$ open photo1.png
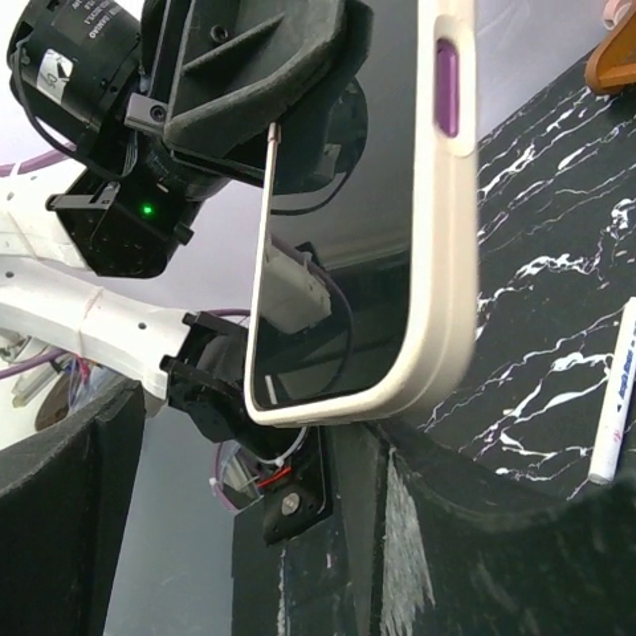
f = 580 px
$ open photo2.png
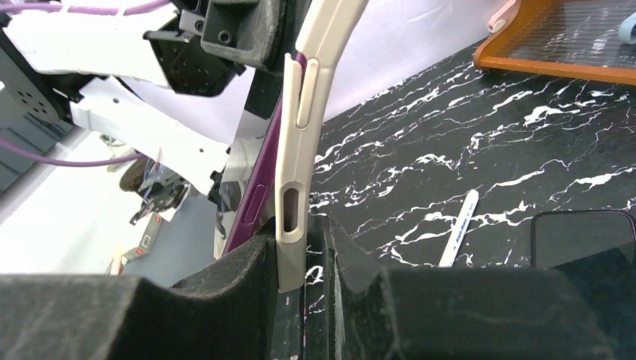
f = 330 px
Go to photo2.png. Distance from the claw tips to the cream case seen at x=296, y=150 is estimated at 0.061 m.
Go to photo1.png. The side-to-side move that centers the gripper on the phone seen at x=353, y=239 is 0.025 m right.
